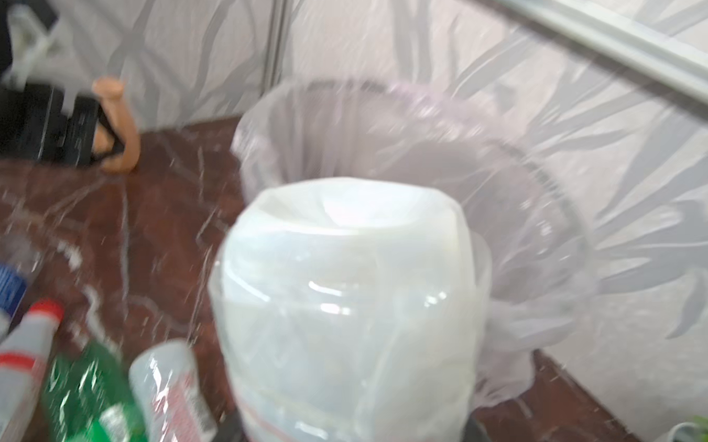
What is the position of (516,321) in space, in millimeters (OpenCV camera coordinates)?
(83, 48, 186)

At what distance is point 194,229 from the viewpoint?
0.515 metres

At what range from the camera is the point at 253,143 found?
23.5 cm

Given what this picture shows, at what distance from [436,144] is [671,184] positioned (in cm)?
29.1

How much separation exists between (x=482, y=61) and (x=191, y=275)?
1.646 feet

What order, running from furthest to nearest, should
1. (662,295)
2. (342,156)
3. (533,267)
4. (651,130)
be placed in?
(662,295) → (651,130) → (342,156) → (533,267)

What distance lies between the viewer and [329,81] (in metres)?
0.318

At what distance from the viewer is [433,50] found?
56.6cm

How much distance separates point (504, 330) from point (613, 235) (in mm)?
401

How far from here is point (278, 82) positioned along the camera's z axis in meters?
0.833

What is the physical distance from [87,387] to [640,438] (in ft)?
2.204

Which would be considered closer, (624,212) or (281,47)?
(624,212)

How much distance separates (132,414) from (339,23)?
65.8cm

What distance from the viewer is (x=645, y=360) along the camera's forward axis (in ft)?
1.636

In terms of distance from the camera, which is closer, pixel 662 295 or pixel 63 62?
pixel 662 295

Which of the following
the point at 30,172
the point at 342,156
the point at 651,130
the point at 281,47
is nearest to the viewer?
the point at 342,156

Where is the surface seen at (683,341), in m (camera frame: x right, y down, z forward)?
(0.415, 0.141, 0.465)

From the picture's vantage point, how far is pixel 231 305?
0.068 metres

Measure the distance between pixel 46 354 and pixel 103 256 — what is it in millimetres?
132

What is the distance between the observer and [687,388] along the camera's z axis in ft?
1.559

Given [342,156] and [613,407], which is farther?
[613,407]

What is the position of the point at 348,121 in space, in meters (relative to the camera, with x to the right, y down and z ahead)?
(-0.006, -0.095, 0.356)

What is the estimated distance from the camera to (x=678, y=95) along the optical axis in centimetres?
39.2
